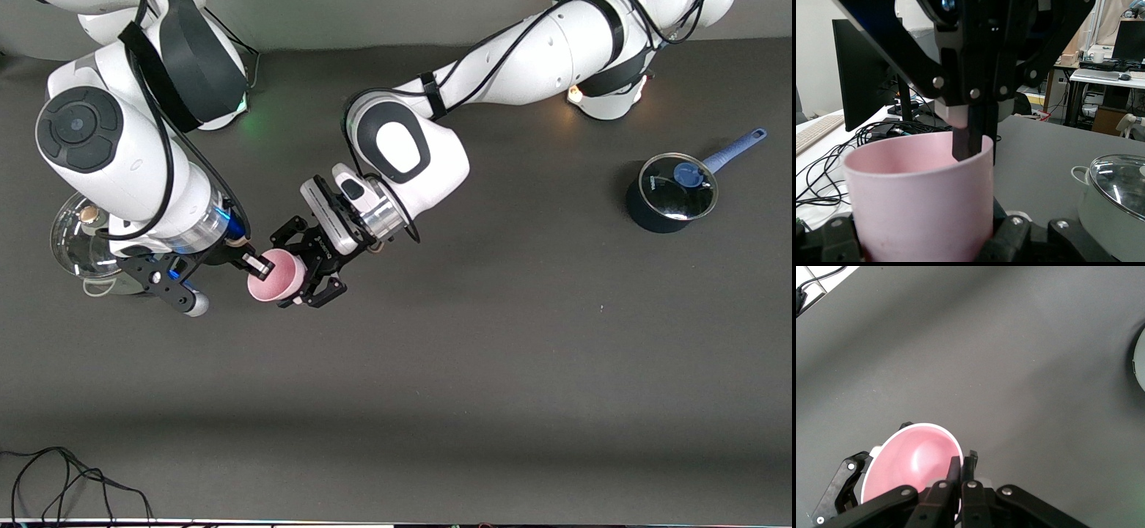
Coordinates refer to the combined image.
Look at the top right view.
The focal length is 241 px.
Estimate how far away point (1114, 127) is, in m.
2.46
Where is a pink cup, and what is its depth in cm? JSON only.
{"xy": [922, 204], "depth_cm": 8.0}
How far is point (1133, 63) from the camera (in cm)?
209.7
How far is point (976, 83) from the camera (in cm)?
12.6
